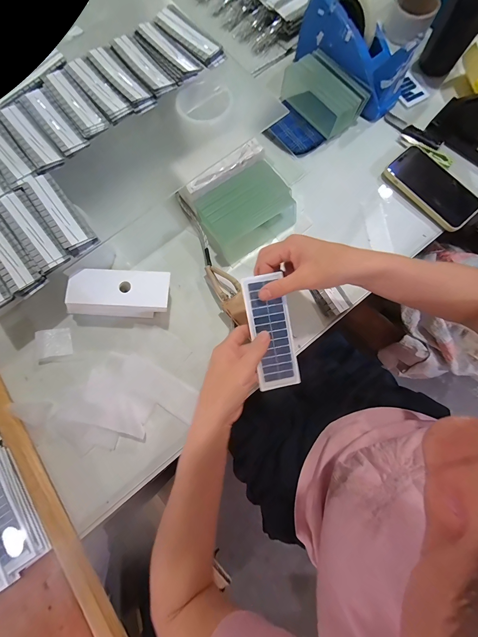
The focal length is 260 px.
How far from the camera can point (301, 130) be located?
496 mm

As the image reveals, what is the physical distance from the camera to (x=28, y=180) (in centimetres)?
37.7

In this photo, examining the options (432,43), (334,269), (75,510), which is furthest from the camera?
(432,43)

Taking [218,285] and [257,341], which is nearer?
[257,341]

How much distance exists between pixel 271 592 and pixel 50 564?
1.071 m

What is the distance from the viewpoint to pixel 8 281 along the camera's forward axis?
346 millimetres

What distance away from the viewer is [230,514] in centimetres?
105.1

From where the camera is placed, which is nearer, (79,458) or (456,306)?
(456,306)

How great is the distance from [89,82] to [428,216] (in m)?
0.595

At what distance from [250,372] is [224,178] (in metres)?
0.308

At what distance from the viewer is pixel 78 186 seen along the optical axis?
1.287 feet

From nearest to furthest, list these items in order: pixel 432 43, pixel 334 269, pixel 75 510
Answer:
pixel 334 269
pixel 75 510
pixel 432 43

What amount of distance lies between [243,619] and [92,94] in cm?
66.7

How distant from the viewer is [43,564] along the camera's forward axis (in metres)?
0.352

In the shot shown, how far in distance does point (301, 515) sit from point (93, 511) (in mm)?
309

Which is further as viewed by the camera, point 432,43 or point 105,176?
point 432,43

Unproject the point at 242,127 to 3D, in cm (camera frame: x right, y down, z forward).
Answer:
(0.6, -30.9, 42.7)

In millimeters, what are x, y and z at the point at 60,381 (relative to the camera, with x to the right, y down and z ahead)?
(-274, 97, 406)

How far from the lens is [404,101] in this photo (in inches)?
20.26

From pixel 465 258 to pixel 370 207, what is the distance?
655 mm

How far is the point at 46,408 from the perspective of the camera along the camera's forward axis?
39.5 centimetres

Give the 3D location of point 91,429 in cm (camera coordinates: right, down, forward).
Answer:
(-21.3, 16.1, 38.2)

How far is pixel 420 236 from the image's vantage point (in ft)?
1.504
